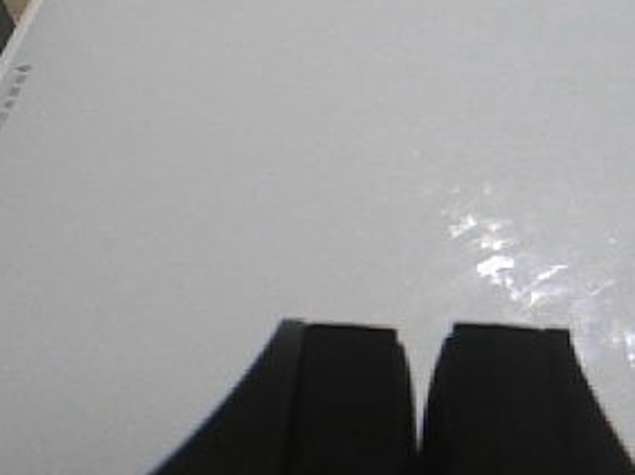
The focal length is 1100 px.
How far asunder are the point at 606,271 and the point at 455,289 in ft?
0.211

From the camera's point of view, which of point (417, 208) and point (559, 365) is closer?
point (559, 365)

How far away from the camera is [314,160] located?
0.529 metres

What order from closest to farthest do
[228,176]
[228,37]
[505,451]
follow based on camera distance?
[505,451] < [228,176] < [228,37]

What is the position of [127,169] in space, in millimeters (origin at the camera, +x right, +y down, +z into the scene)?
(-92, -33, 550)

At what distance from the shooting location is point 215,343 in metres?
0.478

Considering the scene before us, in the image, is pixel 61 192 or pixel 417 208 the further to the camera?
pixel 61 192

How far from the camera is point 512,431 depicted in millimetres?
97

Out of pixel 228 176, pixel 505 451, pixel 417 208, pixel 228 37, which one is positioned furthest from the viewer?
pixel 228 37

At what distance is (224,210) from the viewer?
0.522 metres

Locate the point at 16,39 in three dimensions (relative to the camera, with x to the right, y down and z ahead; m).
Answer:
(-0.165, -0.110, 0.626)

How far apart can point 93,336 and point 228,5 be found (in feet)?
0.696

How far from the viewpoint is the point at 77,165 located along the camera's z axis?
557 millimetres

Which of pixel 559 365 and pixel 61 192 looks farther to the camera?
pixel 61 192

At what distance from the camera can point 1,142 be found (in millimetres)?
577

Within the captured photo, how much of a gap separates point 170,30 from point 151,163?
9.6 cm

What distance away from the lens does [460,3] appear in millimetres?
577

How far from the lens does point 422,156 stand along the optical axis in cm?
51.8

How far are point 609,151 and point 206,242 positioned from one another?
0.621 feet

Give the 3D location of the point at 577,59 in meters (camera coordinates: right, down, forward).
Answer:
(0.129, -0.088, 0.536)

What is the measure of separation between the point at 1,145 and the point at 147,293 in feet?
0.439

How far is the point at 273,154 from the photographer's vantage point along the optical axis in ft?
1.763
